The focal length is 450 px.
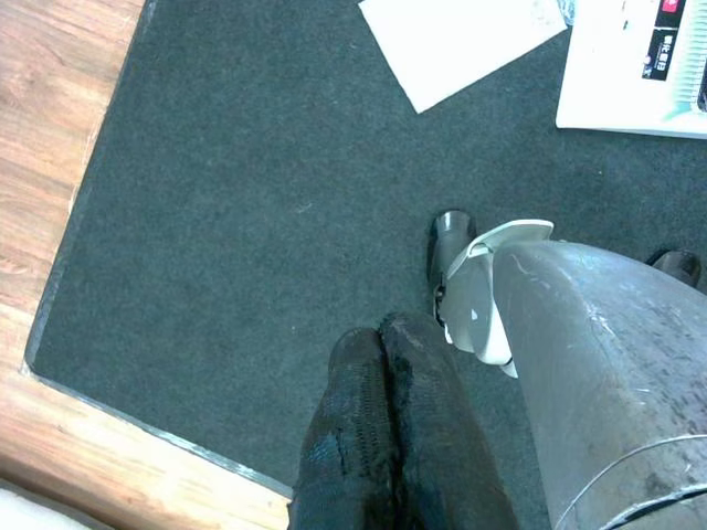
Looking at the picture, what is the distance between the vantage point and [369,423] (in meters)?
0.06

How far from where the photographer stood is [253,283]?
0.69m

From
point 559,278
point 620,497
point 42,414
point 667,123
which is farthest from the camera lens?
point 42,414

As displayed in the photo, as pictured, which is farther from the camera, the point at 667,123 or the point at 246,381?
the point at 246,381

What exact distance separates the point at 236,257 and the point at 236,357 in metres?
0.15

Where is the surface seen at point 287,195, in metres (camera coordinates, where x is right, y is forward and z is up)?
(-0.102, 0.671, 0.101)

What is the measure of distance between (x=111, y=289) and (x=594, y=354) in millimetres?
734

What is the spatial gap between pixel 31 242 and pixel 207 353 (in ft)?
1.57

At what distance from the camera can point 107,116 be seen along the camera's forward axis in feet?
2.22

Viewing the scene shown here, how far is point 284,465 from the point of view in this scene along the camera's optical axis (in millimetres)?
714

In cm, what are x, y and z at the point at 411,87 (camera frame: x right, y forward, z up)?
(7.6, 62.0, 24.3)

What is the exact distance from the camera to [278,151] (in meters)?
0.66

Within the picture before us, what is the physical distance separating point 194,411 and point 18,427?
623 millimetres

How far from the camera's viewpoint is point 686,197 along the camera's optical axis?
616mm

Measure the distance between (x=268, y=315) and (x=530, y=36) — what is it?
537 mm

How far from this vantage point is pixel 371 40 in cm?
63.8

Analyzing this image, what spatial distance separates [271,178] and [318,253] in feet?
0.43

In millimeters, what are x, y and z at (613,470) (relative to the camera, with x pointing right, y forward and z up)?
(66, 115, -53)

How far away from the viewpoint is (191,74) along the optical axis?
663 millimetres

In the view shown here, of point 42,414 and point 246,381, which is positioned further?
point 42,414

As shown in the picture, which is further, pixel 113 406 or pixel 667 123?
pixel 113 406

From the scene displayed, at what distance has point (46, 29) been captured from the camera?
0.78m

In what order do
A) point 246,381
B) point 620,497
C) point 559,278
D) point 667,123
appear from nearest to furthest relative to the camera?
point 620,497, point 559,278, point 667,123, point 246,381
